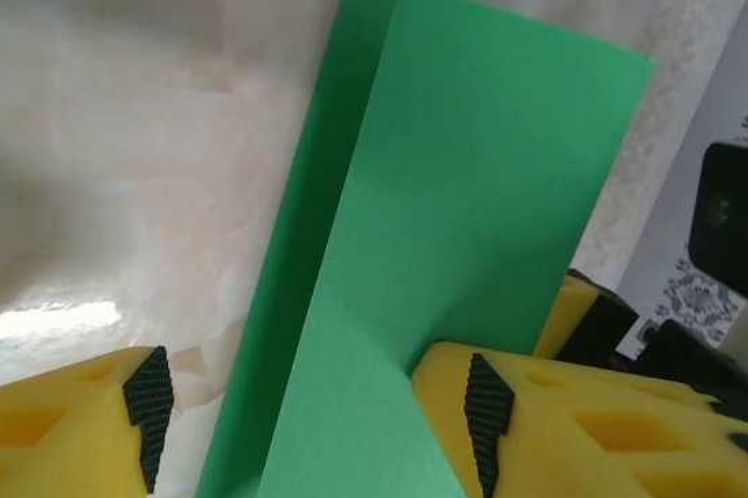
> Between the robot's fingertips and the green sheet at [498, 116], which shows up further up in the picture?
the green sheet at [498, 116]
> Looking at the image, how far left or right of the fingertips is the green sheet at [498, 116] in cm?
right by 4.1
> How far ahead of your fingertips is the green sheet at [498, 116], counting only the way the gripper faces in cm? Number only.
5.0
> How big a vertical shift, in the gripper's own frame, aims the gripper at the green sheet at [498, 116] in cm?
up by 3.0
